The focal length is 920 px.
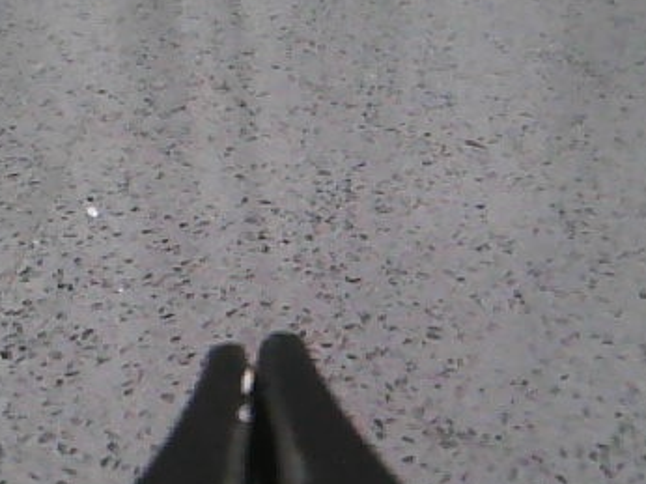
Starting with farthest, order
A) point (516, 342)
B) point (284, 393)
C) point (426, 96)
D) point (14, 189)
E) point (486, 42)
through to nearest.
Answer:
point (486, 42), point (426, 96), point (14, 189), point (516, 342), point (284, 393)

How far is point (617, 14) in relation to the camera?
366 millimetres

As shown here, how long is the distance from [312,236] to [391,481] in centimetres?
16.0

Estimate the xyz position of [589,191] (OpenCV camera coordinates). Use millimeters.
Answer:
(74, -15, 266)

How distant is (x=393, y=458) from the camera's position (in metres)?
0.19

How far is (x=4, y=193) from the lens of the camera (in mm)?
248

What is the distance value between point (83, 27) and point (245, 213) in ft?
0.44

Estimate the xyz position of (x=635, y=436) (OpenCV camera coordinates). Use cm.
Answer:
(6.2, 3.8, 19.6)

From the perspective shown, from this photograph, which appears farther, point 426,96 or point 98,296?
point 426,96

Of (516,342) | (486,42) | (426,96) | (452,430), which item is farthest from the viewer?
(486,42)

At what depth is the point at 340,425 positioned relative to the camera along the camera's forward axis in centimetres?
9.2

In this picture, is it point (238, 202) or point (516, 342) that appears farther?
point (238, 202)

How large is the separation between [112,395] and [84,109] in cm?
12.3

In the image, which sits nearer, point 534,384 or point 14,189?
point 534,384

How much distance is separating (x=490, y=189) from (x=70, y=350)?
0.410 ft

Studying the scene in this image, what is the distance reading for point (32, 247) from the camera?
0.23m

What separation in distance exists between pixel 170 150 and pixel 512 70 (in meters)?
0.13

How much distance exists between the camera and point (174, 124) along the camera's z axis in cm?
28.2

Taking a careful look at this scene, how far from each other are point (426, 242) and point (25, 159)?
0.385ft

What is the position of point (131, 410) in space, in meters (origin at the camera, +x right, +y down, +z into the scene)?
(-0.040, 0.035, 0.192)

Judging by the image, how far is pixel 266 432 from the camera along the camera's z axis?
0.09 metres

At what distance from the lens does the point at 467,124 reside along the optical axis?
0.29m

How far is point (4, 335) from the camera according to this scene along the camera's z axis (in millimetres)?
206
